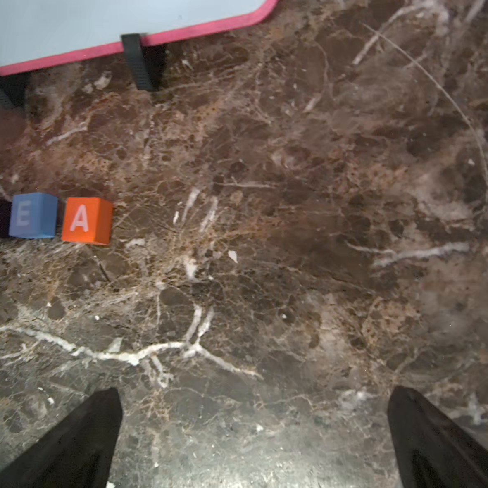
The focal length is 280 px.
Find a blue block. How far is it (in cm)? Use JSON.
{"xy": [32, 223], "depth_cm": 20.8}
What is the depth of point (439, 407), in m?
0.141
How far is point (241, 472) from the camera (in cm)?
16.2
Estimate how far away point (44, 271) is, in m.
0.220
